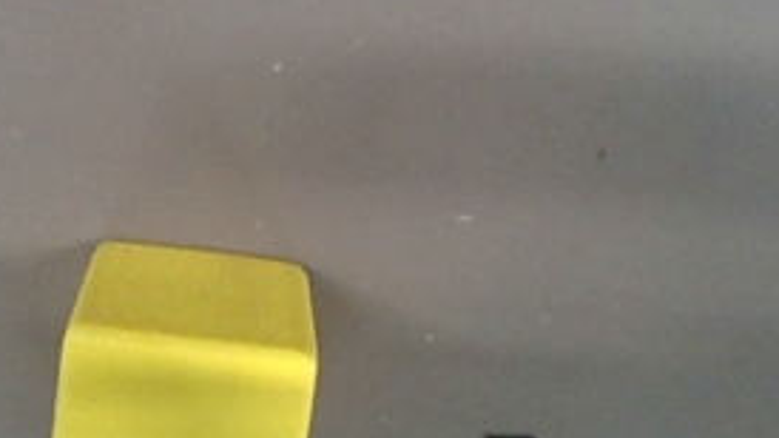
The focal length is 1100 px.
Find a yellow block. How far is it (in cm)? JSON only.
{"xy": [186, 391], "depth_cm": 21.8}
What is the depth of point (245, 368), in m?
0.218
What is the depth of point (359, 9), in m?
0.245
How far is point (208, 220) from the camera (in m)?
0.257
